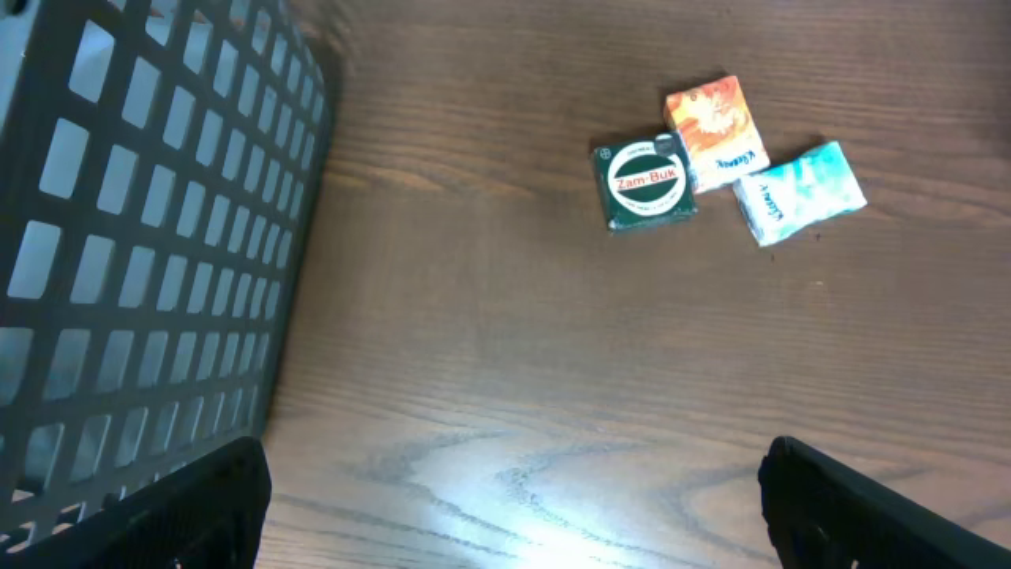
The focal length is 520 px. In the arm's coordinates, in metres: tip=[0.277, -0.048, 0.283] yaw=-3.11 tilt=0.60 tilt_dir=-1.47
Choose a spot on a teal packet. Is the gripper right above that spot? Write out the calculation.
Teal packet: pixel (801, 192)
Spot straight below the gripper: (525, 388)
Gap right in the picture: about 0.191 m
Gap up in the picture: about 0.137 m
Picture right, in the arm's axes = (cos(yaw), sin(yaw)) = (cos(-3.11), sin(-3.11)) = (-1.000, -0.032)
Picture up, in the arm's axes = (-sin(yaw), cos(yaw)) = (0.032, -1.000)
Move = gap right * picture right + gap up * picture up = 0.191 * (-1.000, -0.032) + 0.137 * (0.032, -1.000) = (-0.187, -0.143) m
Target = tip + move = (0.277, -0.048) + (-0.187, -0.143) = (0.090, -0.191) m
Length of the move = sqrt((-0.187)^2 + (-0.143)^2) = 0.235 m
Lined up (within 0.02 m)? 0.235 >= 0.02, so no
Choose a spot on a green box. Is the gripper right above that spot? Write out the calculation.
Green box: pixel (643, 179)
Spot straight below the gripper: (525, 388)
Gap right in the picture: about 0.085 m
Gap up in the picture: about 0.150 m
Picture right, in the arm's axes = (cos(yaw), sin(yaw)) = (cos(-3.11), sin(-3.11)) = (-1.000, -0.032)
Picture up, in the arm's axes = (-sin(yaw), cos(yaw)) = (0.032, -1.000)
Move = gap right * picture right + gap up * picture up = 0.085 * (-1.000, -0.032) + 0.150 * (0.032, -1.000) = (-0.080, -0.153) m
Target = tip + move = (0.277, -0.048) + (-0.080, -0.153) = (0.197, -0.201) m
Length of the move = sqrt((-0.080)^2 + (-0.153)^2) = 0.173 m
Lined up (within 0.02 m)? 0.173 >= 0.02, so no
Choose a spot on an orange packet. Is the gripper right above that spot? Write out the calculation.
Orange packet: pixel (706, 113)
Spot straight below the gripper: (525, 388)
Gap right in the picture: about 0.131 m
Gap up in the picture: about 0.199 m
Picture right, in the arm's axes = (cos(yaw), sin(yaw)) = (cos(-3.11), sin(-3.11)) = (-1.000, -0.032)
Picture up, in the arm's axes = (-sin(yaw), cos(yaw)) = (0.032, -1.000)
Move = gap right * picture right + gap up * picture up = 0.131 * (-1.000, -0.032) + 0.199 * (0.032, -1.000) = (-0.125, -0.203) m
Target = tip + move = (0.277, -0.048) + (-0.125, -0.203) = (0.152, -0.251) m
Length of the move = sqrt((-0.125)^2 + (-0.203)^2) = 0.238 m
Lined up (within 0.02 m)? 0.238 >= 0.02, so no
